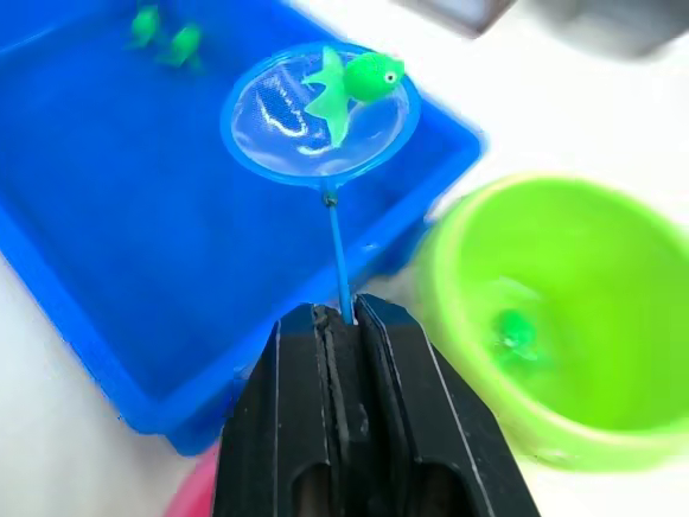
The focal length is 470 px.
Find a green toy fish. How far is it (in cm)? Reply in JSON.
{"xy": [371, 76], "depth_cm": 18.3}
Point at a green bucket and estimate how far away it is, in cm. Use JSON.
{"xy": [553, 281], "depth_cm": 23.0}
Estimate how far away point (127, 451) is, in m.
0.22
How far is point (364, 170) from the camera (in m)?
0.17
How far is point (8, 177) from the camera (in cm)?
26.8
